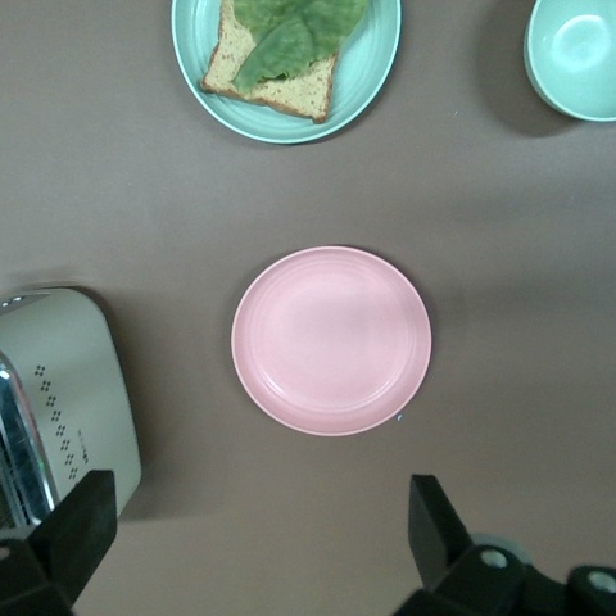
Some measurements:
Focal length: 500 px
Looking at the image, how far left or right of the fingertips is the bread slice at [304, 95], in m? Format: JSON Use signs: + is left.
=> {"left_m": -0.018}
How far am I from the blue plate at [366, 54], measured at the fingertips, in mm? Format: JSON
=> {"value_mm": 413}
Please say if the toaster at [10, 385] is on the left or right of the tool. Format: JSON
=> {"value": "left"}
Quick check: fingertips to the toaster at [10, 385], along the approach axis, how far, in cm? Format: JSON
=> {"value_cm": 19.7}
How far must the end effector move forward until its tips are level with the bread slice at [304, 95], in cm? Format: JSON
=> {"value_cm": 29.7}
